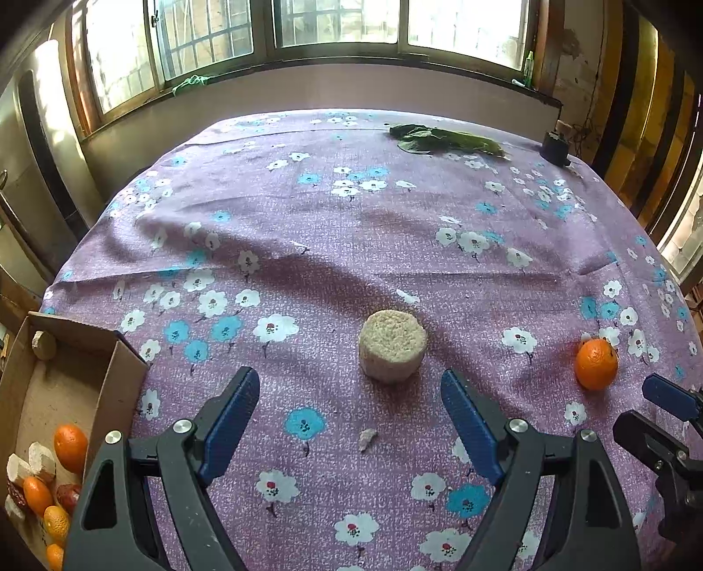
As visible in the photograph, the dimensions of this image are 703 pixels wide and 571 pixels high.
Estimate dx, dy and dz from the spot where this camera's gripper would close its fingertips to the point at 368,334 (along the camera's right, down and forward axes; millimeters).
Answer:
(9, -16, -1)

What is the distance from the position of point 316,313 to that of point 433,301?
0.077 metres

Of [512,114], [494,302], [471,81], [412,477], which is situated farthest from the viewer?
[512,114]

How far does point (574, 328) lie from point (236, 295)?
0.257 m

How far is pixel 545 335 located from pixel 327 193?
230 millimetres

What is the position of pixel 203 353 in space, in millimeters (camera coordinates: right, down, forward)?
(-96, 37, 154)

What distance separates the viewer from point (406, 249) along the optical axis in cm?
20.5

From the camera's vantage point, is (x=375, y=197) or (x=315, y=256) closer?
(x=315, y=256)

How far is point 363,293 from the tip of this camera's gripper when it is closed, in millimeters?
52

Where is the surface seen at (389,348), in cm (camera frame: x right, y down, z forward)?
(1.8, 2.4, 12.5)

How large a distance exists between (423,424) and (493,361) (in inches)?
2.32

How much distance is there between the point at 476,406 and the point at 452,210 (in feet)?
0.684

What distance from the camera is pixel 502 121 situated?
87.8 cm

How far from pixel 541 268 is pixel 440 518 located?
204 mm

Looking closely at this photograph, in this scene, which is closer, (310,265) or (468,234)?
(310,265)

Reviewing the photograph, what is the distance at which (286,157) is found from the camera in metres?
0.320

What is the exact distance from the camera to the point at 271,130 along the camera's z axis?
40.5 centimetres

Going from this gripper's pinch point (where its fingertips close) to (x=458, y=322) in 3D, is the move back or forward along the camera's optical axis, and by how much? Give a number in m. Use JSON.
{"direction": "forward", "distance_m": 0.035}

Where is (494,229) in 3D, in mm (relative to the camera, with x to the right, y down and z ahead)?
(137, -64, 225)

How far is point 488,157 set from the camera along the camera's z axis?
340mm

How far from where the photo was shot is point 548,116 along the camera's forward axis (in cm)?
79.2

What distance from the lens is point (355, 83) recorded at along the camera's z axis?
0.861 metres

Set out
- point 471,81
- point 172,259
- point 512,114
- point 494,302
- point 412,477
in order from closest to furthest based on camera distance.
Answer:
point 412,477, point 494,302, point 172,259, point 471,81, point 512,114

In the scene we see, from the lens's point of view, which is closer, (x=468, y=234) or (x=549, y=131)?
(x=468, y=234)

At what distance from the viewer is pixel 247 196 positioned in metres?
0.260

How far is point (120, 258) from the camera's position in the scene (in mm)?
213

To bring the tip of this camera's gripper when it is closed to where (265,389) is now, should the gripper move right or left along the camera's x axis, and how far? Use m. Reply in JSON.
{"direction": "left", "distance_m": 0.048}
